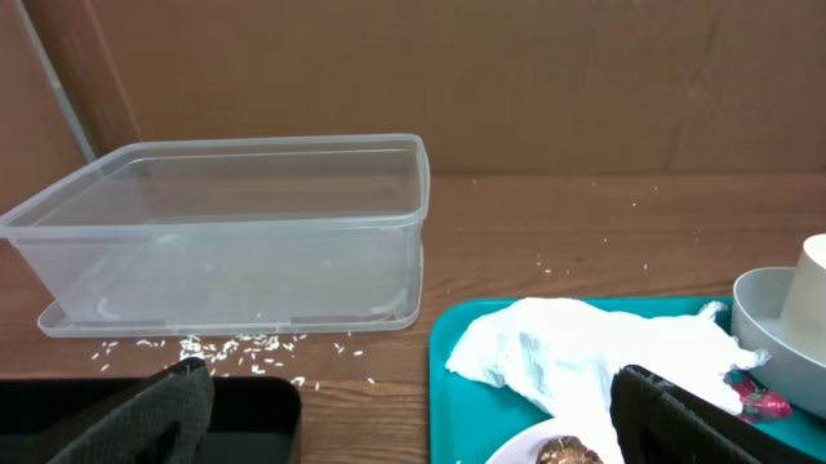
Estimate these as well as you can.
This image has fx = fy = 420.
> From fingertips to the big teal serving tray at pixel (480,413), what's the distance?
Approximately 0.197 m
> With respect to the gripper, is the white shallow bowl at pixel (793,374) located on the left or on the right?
Right
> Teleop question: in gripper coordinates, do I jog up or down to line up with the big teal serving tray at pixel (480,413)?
Down
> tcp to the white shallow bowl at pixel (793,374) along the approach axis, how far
Approximately 0.118 m
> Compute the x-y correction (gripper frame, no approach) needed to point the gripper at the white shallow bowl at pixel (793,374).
Right: 0.229 m / down: 0.115 m
